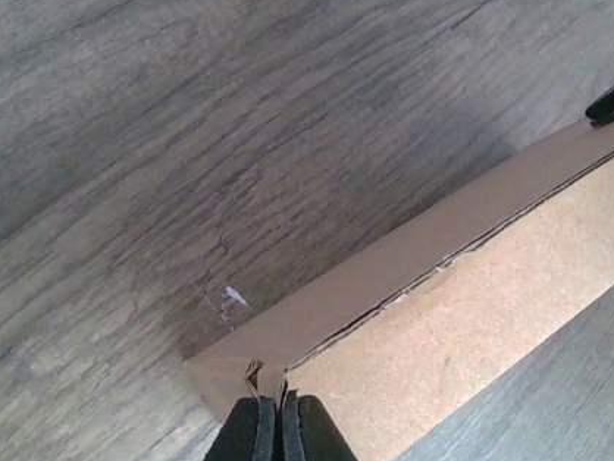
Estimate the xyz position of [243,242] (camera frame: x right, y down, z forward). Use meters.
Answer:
(-0.029, 0.005, 0.255)

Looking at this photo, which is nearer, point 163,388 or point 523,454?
point 163,388

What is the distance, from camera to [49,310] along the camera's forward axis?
0.225 m

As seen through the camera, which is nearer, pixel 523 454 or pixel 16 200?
pixel 16 200

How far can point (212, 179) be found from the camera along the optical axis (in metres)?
0.257

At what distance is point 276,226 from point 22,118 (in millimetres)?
120

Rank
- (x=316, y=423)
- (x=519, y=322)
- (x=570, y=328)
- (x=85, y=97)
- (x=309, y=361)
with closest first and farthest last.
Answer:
(x=316, y=423) → (x=309, y=361) → (x=519, y=322) → (x=85, y=97) → (x=570, y=328)

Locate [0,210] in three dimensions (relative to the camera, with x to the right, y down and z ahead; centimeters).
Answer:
(-12.5, -0.8, 22.7)

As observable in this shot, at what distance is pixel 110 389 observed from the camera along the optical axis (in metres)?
0.225

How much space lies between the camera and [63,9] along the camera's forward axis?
0.835 feet

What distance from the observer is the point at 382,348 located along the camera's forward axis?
120 mm

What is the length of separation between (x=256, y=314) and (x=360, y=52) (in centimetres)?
14.5

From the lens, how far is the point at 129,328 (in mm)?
233

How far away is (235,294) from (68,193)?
8.3 centimetres

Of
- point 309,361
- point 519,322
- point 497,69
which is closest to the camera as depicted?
point 309,361

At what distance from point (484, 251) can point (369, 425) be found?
0.151 ft

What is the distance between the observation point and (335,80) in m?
0.288

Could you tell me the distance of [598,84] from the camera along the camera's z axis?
1.111ft

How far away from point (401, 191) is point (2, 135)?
0.183m

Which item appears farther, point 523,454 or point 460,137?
point 460,137

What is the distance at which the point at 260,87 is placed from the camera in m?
0.275

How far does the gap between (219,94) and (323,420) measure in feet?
0.692

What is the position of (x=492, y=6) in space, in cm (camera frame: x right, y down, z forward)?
(10.5, -12.7, 32.9)
